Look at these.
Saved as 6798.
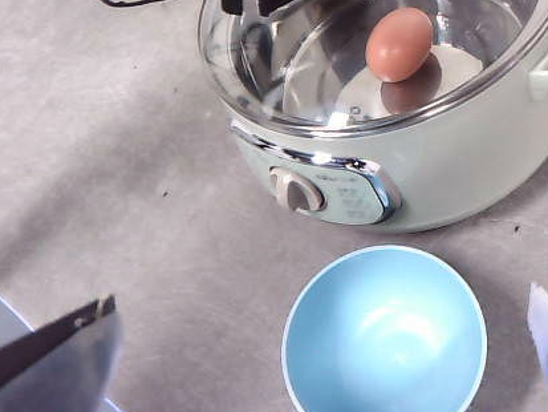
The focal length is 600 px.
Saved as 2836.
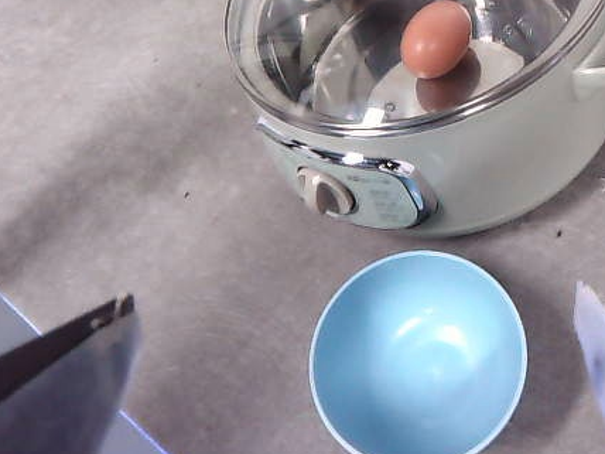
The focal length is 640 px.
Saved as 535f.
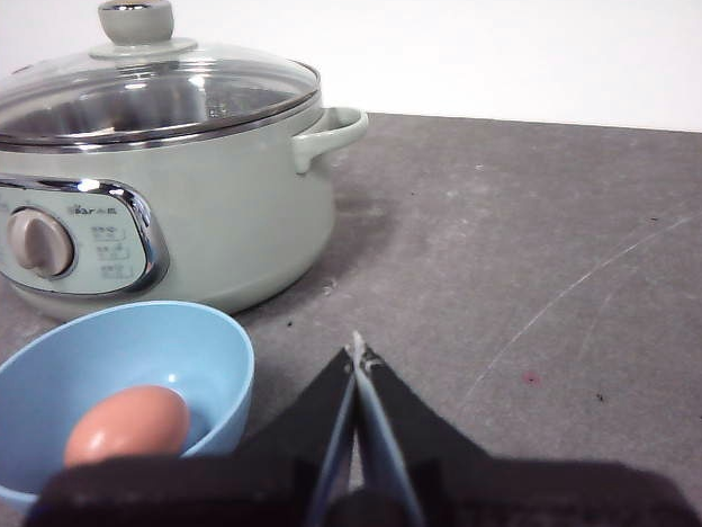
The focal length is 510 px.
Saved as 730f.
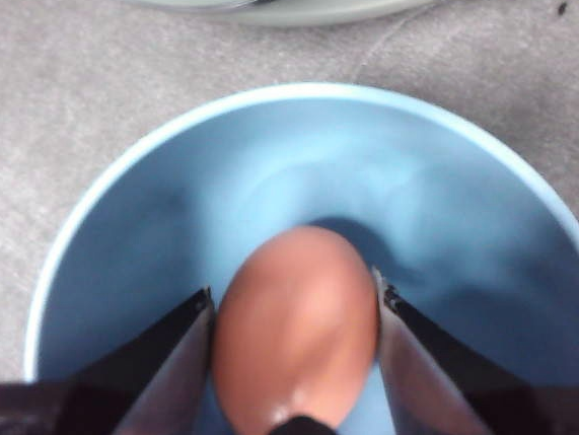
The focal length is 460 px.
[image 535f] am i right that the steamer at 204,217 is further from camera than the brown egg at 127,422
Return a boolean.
true
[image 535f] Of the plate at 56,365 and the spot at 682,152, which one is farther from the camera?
spot at 682,152
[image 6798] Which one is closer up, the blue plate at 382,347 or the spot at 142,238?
blue plate at 382,347
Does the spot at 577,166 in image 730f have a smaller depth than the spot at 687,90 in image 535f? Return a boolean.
true
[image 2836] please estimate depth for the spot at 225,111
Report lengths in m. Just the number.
0.577
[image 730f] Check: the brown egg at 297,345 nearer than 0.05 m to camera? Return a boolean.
false
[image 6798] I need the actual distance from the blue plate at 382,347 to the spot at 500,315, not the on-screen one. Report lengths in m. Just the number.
0.079
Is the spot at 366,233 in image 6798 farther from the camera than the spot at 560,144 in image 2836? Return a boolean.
true
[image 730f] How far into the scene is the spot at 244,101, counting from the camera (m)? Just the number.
0.097
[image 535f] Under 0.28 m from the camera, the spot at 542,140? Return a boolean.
false
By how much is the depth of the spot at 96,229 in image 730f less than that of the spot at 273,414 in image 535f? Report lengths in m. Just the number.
0.179
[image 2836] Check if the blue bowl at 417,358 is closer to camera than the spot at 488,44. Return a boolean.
true
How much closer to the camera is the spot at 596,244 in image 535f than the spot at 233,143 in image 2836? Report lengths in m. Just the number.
0.128
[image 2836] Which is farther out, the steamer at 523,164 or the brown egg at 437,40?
brown egg
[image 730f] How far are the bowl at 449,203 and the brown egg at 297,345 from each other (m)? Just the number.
0.052
